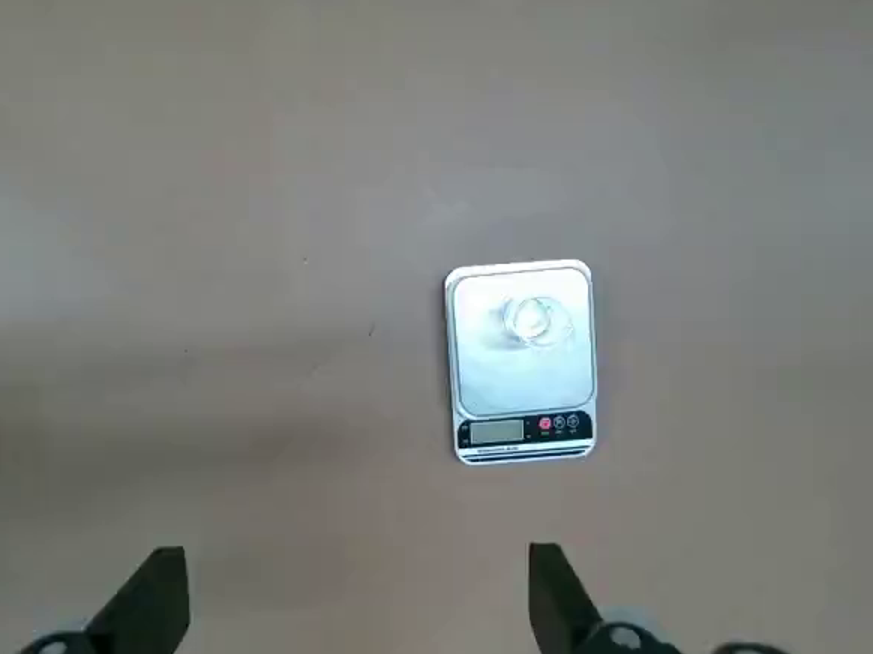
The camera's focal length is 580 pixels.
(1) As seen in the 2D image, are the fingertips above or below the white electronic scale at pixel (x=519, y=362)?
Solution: below
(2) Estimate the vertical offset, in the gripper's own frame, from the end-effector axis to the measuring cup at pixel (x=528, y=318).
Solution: up: 1.3 inches
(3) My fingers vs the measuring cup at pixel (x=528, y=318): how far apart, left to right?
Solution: right: 5.4 inches
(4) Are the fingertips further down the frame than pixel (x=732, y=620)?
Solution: no
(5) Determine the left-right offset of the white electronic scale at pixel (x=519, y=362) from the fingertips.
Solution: right: 5.1 inches
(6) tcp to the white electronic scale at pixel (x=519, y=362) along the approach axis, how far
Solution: around 16.7 inches
